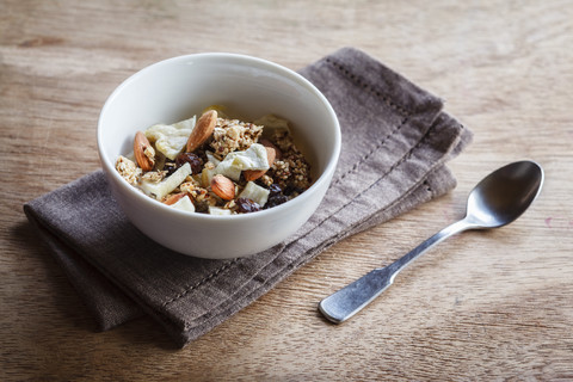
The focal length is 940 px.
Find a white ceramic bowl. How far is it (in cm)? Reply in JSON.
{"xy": [189, 100], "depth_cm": 48.3}
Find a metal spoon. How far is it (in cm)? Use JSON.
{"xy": [479, 214], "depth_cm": 48.5}
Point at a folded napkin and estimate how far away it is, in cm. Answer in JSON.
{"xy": [225, 288], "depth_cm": 43.5}
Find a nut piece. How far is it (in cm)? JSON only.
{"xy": [202, 130], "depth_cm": 45.5}
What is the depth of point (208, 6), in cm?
61.6
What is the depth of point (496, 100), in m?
0.558
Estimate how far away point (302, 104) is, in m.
0.468
